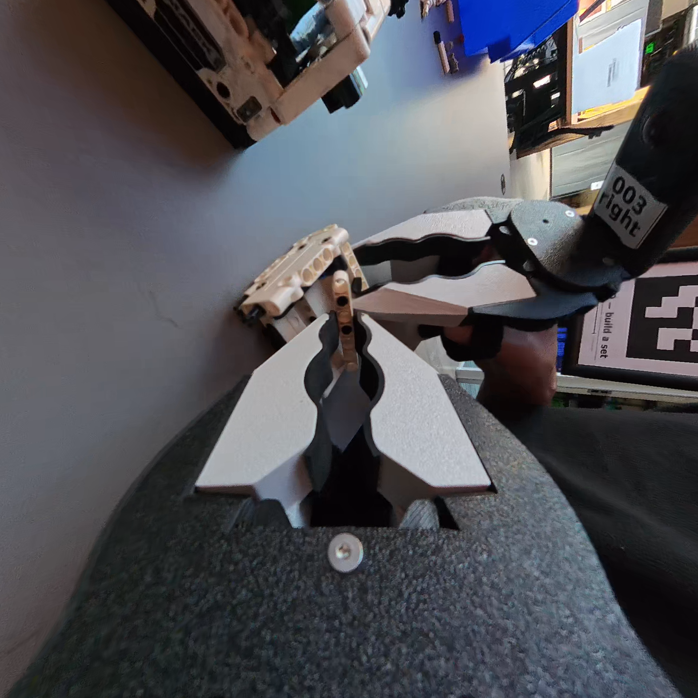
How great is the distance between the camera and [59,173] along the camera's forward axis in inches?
3.36

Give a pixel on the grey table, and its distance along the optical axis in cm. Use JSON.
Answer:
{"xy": [113, 264], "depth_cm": 9.6}

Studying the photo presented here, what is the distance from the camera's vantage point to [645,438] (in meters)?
0.232

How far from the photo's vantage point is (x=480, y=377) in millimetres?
2359

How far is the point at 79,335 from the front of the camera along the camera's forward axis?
0.090m

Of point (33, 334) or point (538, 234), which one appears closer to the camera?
point (33, 334)

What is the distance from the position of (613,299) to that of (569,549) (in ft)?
2.273

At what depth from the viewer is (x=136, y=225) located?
101 mm

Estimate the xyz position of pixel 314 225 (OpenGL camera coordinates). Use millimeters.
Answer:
(-20, 70, -166)

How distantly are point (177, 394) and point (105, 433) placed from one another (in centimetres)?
2.4

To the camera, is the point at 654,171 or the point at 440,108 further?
the point at 440,108

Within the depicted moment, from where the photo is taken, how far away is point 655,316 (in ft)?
1.687

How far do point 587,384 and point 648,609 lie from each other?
2.305 m

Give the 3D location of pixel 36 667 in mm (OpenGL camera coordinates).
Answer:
(-44, -45, -41)

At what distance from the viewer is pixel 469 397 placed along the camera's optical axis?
0.088 m

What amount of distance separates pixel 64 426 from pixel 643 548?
0.294 meters

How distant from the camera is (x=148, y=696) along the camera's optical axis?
0.119 feet

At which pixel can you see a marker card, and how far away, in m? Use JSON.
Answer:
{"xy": [642, 321], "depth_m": 0.523}

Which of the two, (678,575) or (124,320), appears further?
(678,575)
